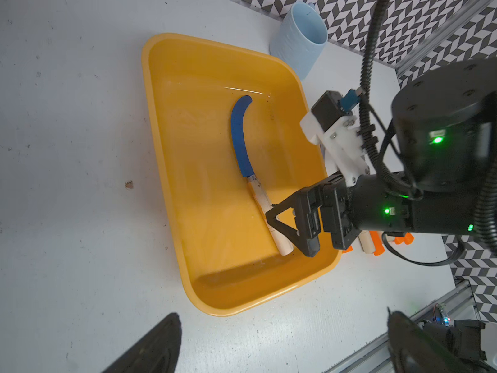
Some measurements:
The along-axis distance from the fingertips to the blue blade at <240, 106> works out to 33.9 cm.
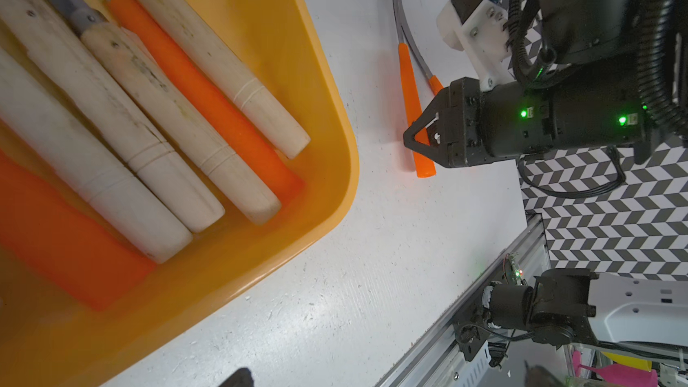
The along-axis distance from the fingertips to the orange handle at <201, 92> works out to 12.3 cm.
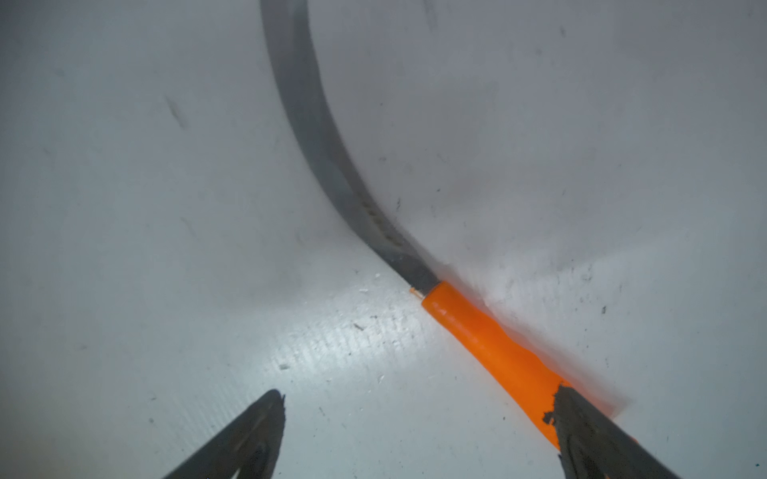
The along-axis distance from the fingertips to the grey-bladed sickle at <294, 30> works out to 4.6 cm.
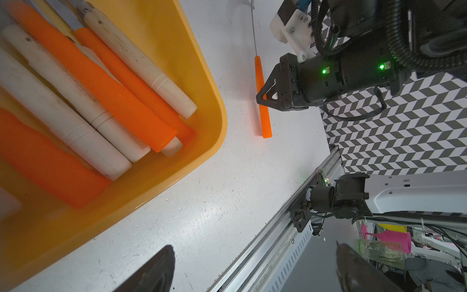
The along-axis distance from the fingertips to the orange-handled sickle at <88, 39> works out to 13.0 cm.
